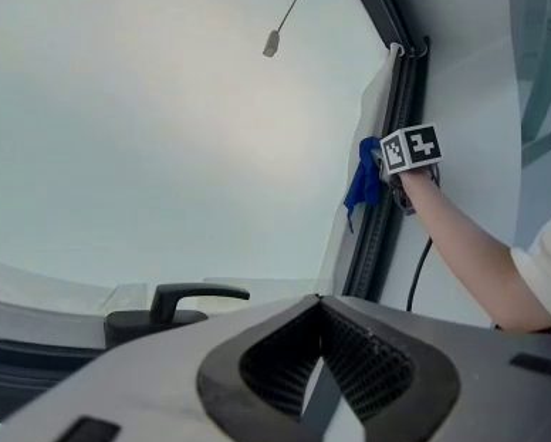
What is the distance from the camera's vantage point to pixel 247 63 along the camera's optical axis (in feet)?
0.801

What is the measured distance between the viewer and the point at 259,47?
245 mm

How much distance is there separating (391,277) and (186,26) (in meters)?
0.589

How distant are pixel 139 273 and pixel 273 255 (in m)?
0.200

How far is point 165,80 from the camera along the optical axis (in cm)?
19.7

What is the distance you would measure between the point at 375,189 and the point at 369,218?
7.0 centimetres

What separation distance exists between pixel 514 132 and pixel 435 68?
310 millimetres

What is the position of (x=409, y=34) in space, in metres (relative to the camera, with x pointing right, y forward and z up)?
(0.338, 0.365, 0.493)

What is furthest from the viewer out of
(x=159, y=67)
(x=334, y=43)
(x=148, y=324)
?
(x=334, y=43)

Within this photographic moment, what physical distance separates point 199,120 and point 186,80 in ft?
0.158

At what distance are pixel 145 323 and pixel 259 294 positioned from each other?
0.615ft

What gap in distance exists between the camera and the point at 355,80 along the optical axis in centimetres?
39.0

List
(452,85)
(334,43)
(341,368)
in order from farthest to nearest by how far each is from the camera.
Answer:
(452,85), (334,43), (341,368)

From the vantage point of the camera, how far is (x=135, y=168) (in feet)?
0.686

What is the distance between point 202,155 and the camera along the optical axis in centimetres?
25.0

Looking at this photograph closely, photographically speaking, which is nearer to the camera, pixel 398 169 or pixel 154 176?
pixel 154 176

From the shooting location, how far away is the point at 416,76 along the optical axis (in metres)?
0.439

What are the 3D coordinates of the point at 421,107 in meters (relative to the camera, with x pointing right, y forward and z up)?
(0.390, 0.444, 0.307)

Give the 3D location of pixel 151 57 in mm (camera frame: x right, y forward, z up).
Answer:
(-140, 179, 164)

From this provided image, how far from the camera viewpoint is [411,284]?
422 millimetres

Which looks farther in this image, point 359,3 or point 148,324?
point 359,3

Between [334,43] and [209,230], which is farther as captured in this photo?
[334,43]

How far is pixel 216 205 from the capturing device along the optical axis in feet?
0.916
